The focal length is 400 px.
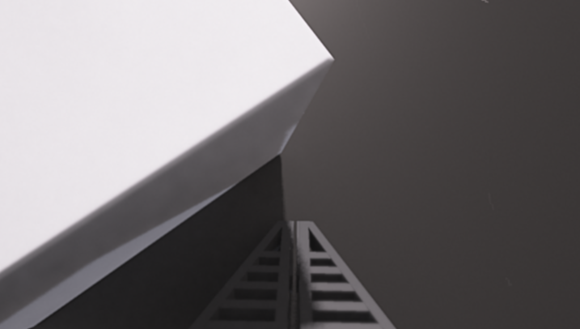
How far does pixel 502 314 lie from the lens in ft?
0.482

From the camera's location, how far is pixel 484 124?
0.162 metres

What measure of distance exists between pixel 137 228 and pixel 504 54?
160mm

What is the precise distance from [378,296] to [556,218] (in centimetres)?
8.0

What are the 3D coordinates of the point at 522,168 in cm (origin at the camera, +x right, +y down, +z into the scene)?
(9.2, 0.2, 16.0)

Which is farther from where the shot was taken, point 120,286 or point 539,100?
point 539,100

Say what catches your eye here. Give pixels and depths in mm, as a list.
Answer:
- box [103,117]: 64 mm

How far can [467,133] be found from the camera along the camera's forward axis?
0.160 m

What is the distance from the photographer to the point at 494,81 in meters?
0.166

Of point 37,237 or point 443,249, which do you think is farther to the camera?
point 443,249

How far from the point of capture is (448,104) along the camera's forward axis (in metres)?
0.161

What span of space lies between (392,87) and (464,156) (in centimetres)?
3.9

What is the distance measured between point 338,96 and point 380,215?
47 millimetres

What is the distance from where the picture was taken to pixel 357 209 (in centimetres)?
14.6

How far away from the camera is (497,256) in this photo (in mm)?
151

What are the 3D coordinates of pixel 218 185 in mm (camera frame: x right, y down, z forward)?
(-21, 6, 117)

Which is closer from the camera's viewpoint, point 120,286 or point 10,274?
point 10,274

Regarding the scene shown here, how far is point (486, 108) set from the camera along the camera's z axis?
163 millimetres
